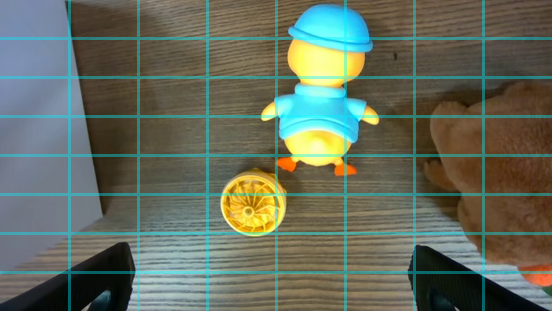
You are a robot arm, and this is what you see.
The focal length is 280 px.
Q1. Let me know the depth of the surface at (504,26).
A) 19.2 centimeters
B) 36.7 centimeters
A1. A) 19.2 centimeters

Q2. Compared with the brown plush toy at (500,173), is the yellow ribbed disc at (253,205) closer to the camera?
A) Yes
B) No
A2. B) No

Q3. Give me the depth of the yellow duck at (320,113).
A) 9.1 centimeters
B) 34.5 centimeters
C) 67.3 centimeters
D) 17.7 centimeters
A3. D) 17.7 centimeters

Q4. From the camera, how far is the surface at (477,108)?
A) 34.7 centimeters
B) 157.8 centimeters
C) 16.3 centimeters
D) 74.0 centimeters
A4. C) 16.3 centimeters

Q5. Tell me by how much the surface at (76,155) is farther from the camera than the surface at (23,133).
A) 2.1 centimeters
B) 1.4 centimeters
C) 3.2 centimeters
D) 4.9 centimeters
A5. D) 4.9 centimeters

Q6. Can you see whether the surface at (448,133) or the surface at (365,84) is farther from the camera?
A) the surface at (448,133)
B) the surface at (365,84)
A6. B) the surface at (365,84)

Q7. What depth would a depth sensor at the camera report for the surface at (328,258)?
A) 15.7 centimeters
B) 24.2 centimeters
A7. B) 24.2 centimeters

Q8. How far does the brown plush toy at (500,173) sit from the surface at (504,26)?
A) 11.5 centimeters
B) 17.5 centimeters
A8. A) 11.5 centimeters

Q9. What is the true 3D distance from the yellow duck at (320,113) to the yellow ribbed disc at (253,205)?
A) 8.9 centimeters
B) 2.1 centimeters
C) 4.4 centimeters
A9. A) 8.9 centimeters

